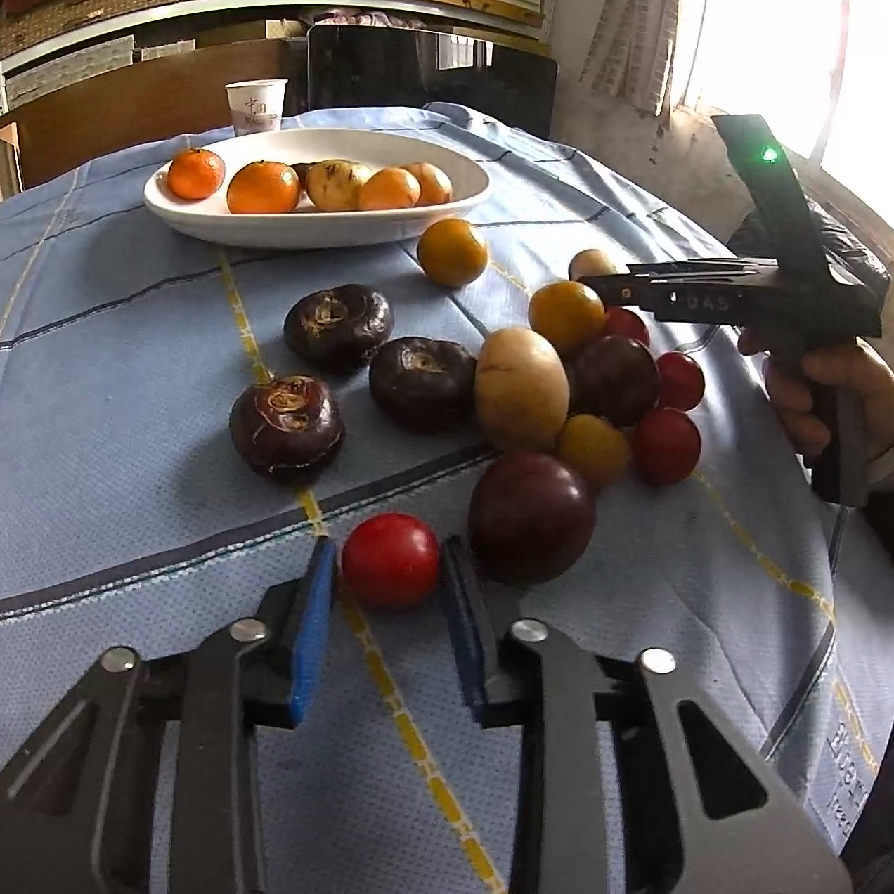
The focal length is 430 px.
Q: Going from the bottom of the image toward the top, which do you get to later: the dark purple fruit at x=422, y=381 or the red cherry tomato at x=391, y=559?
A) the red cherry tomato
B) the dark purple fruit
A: B)
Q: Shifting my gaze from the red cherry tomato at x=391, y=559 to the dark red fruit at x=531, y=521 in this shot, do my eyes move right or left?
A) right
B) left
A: A)
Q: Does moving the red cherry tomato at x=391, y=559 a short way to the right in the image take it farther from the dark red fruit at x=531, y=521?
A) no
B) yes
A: A)
